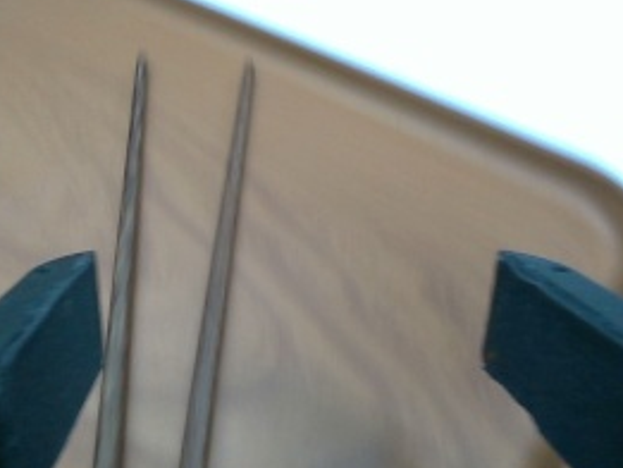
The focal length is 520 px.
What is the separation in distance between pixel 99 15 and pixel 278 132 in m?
0.134

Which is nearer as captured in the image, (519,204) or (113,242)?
(113,242)

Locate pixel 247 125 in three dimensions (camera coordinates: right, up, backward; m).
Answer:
(-0.027, 0.044, -0.212)

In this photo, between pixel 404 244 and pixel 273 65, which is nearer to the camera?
pixel 404 244

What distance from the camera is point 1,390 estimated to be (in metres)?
0.059

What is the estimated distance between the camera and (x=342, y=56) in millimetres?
256

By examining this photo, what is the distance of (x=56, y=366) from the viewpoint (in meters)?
0.074

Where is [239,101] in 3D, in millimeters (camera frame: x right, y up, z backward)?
(-31, 57, -222)

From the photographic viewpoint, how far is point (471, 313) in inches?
6.42

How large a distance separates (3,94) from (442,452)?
0.222m

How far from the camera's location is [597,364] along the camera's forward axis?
75 mm

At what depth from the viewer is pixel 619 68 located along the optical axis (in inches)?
10.30

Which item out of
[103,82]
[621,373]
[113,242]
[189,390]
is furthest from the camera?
[103,82]

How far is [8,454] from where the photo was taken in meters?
0.061

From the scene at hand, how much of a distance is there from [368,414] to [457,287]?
5.2 cm

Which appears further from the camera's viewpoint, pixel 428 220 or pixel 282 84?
pixel 282 84

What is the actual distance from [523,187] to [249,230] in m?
0.103

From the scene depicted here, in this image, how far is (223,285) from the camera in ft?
0.530

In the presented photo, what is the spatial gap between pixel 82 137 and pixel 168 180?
45mm

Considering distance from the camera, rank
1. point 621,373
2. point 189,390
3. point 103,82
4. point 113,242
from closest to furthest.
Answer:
1. point 621,373
2. point 189,390
3. point 113,242
4. point 103,82

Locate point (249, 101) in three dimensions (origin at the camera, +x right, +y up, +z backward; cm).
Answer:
(-2.7, 5.7, -22.2)

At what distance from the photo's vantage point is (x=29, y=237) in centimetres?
16.7

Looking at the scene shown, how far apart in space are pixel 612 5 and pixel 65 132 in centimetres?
28.9
